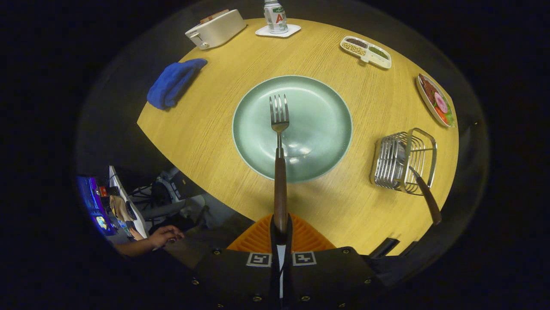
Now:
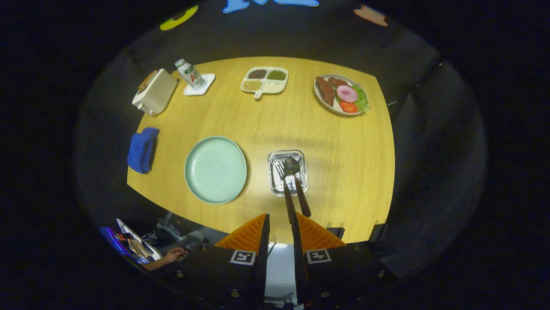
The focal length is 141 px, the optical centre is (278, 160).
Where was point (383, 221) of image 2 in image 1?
[419, 239]
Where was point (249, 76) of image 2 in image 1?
[348, 40]
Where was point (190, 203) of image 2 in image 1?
[222, 165]
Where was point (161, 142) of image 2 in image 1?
[205, 75]
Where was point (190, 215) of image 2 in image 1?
[213, 184]
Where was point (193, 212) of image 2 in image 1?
[221, 181]
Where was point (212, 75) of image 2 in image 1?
[296, 26]
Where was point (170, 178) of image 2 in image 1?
[201, 123]
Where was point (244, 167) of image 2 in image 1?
[342, 134]
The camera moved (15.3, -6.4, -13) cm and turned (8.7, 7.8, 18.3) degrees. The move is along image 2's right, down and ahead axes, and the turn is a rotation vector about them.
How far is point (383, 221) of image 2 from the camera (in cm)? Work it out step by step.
Same point in image 1: (419, 239)
Lens distortion: too large to triangulate
Depth by eye ≈ 32.2 cm
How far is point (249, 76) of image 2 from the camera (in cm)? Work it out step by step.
Same point in image 1: (348, 40)
Lens distortion: too large to triangulate
Depth by eye ≈ 42.7 cm
